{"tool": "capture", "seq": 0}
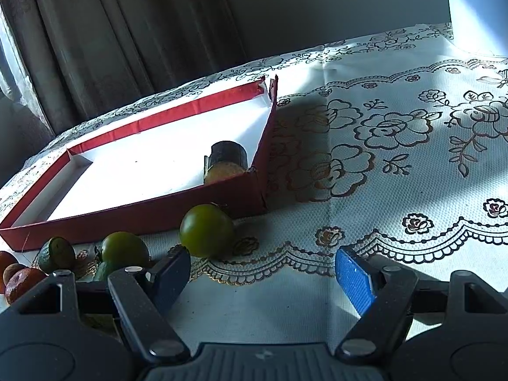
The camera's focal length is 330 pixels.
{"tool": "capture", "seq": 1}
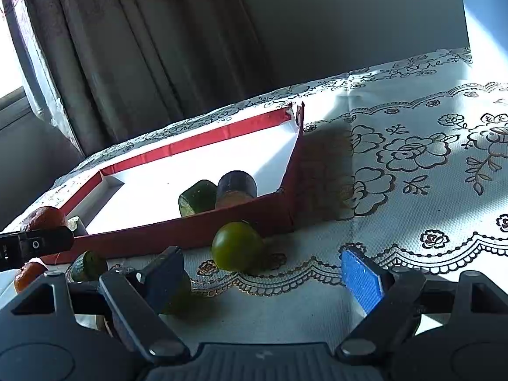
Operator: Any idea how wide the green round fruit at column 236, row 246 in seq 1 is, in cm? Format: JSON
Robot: {"answer_cm": 3.2}
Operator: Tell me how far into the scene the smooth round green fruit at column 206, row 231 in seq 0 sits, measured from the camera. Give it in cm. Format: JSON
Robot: {"answer_cm": 19.3}
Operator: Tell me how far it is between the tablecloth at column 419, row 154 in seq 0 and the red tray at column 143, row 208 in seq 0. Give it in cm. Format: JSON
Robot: {"answer_cm": 20.8}
